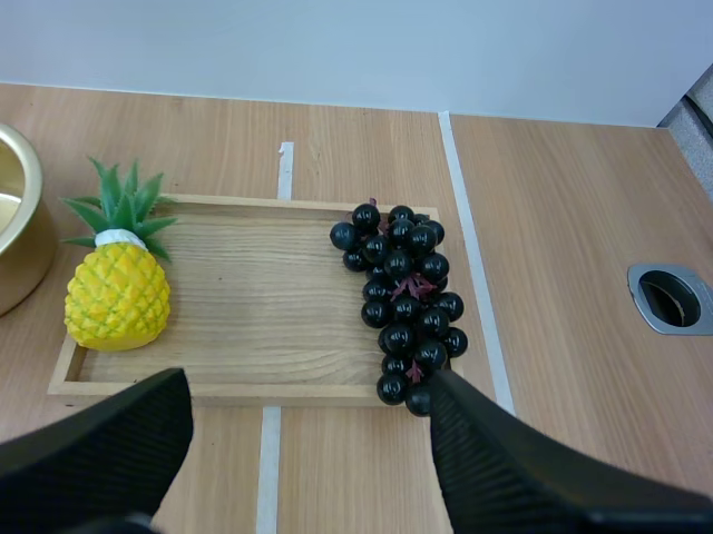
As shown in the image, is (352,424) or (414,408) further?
(352,424)

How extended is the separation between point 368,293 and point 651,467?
0.233m

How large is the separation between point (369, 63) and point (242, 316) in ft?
0.893

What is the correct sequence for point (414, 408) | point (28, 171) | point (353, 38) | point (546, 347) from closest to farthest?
point (414, 408) → point (28, 171) → point (546, 347) → point (353, 38)

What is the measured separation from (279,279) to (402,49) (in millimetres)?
250

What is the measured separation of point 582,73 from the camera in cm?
43.4

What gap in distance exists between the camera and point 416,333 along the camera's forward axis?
0.283 metres

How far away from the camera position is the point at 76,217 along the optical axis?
13.71 inches

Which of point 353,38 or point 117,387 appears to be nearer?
point 117,387

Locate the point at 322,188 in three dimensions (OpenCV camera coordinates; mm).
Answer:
(-33, -75, 392)

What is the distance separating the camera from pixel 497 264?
0.372m

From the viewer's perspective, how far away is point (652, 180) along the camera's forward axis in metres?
0.451

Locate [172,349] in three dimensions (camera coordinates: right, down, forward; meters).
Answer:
(-0.128, 0.054, 0.293)

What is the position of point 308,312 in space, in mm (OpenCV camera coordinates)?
(-38, 30, 320)

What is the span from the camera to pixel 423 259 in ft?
0.977

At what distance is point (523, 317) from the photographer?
1.141 ft

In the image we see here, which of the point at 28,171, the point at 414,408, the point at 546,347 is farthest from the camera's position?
the point at 546,347

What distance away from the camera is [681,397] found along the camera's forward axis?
12.95 inches

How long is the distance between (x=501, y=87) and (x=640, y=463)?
360 mm

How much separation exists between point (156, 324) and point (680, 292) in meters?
0.431

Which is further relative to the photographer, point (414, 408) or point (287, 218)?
point (287, 218)

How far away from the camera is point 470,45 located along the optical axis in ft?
1.321

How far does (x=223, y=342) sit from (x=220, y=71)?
27.2 centimetres
